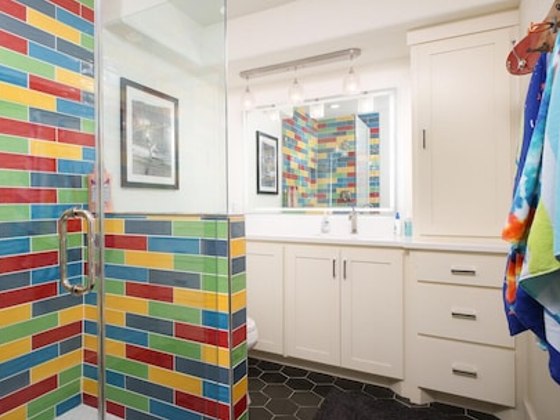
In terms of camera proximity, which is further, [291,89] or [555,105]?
[291,89]

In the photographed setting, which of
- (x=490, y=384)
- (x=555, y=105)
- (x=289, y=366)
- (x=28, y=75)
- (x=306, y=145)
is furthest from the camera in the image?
(x=306, y=145)

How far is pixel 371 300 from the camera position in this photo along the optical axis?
7.84ft

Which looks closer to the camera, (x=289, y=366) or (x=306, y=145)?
(x=289, y=366)

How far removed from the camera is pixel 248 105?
2968 mm

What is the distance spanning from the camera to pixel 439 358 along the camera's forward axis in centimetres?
224

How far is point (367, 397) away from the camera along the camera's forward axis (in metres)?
2.28

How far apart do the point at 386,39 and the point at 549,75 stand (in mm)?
1442

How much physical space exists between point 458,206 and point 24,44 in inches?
95.6

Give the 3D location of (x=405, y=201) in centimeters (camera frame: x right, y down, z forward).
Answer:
(85, -6, 285)

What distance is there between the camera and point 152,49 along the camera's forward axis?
1726 mm

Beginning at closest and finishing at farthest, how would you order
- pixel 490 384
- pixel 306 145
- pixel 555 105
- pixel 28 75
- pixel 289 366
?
pixel 555 105
pixel 28 75
pixel 490 384
pixel 289 366
pixel 306 145

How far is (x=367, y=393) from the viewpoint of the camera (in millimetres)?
2337

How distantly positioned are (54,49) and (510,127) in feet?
7.97

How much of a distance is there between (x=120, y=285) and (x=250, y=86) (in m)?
2.16

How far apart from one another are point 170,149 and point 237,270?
0.63 meters

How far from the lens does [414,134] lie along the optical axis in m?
2.44

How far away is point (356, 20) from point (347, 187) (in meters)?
1.15

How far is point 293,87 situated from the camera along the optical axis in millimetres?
2809

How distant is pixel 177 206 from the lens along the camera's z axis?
1636 millimetres

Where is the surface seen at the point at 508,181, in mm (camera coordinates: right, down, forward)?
(1202, -155, 2284)

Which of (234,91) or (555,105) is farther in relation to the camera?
(234,91)

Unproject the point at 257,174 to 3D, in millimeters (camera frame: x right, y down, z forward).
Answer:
(-209, -297, 3189)
